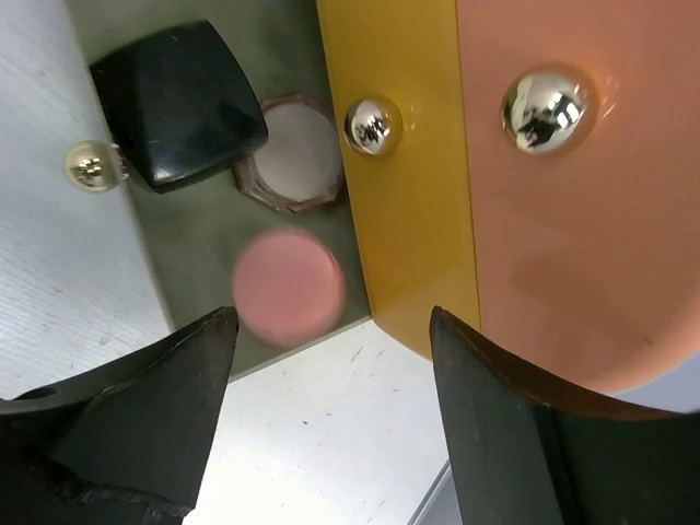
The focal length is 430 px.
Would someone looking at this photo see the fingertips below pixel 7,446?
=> No.
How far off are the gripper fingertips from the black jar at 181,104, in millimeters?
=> The straight-line distance between the gripper tips and the black jar at 181,104 is 126 mm.
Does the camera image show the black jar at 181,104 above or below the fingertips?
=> The black jar at 181,104 appears above the fingertips in the camera image.
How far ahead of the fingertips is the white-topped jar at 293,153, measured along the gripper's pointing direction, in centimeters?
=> The gripper's remaining advance to be level with the white-topped jar at 293,153 is 12.1 cm.
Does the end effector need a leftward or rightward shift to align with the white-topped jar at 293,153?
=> With respect to the fingers, the white-topped jar at 293,153 is located on the left.
